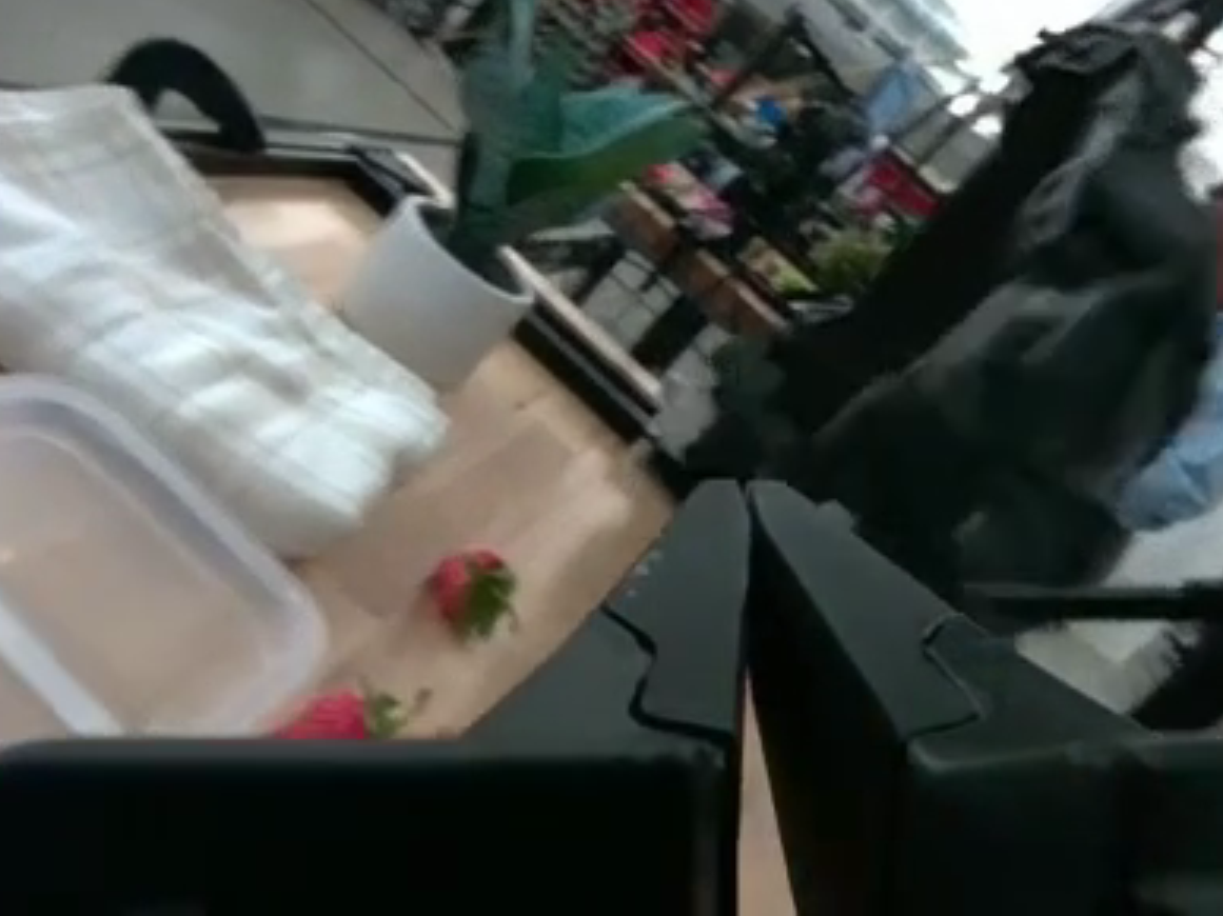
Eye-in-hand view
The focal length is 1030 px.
Input: Is the strawberry located at (475, 582) more than 20 mm wide, edge to edge?
A. Yes B. No
Output: A
Input: Depth reading at the strawberry located at (475, 582)?
A. 446 mm B. 860 mm C. 231 mm
Output: A
